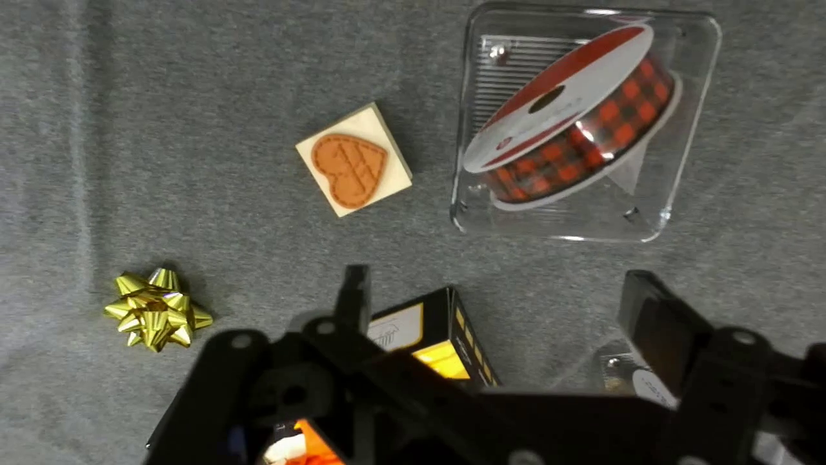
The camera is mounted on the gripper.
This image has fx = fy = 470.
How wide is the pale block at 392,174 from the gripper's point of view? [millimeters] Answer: 53 mm
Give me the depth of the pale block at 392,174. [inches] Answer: 11.0 in
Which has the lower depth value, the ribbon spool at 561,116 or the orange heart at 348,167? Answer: The ribbon spool
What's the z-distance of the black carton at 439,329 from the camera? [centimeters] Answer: 28.9 cm
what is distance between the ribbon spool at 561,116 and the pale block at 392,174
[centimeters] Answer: 11.6 cm
